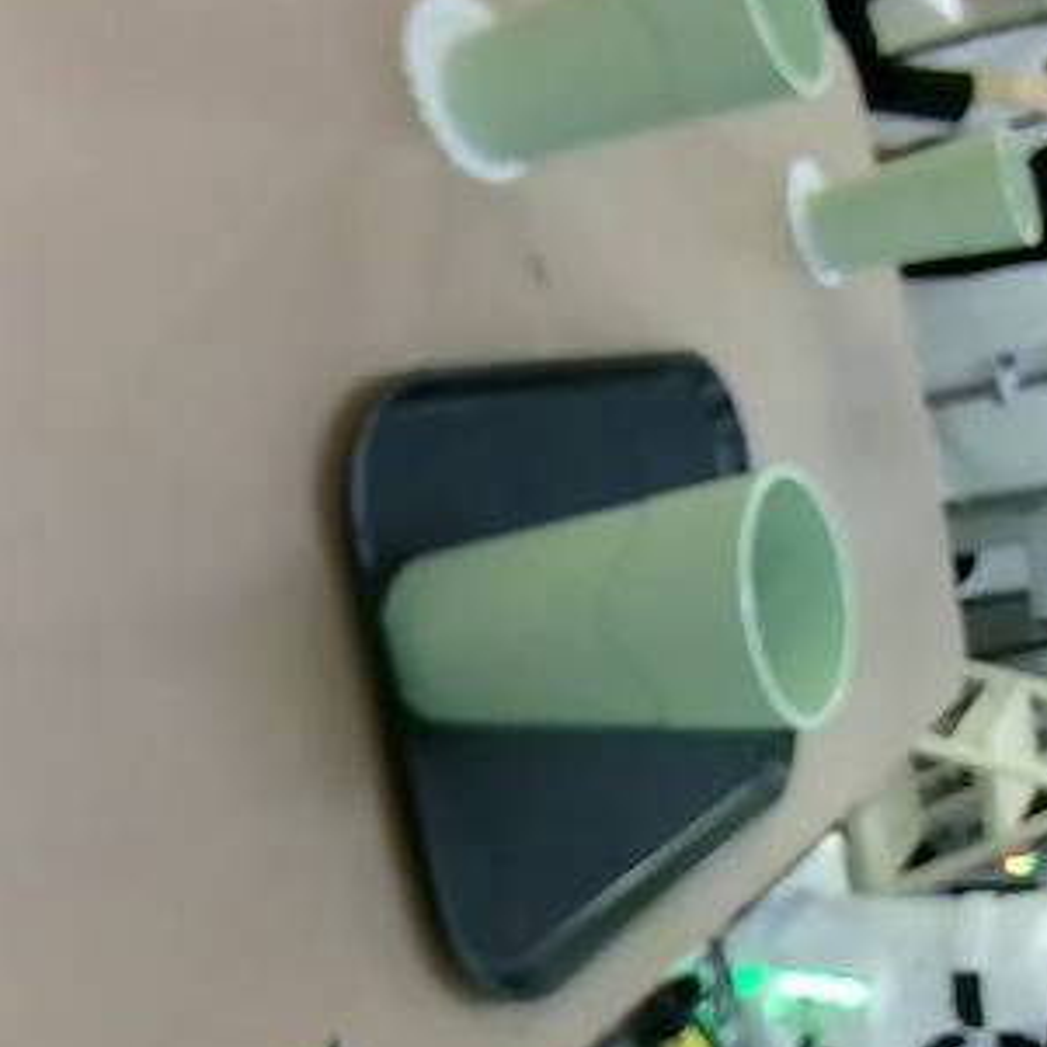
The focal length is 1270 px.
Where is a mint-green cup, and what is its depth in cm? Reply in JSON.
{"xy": [697, 603], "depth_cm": 38.9}
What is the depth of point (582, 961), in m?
0.542
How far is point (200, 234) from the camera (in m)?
0.417
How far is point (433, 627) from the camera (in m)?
0.458
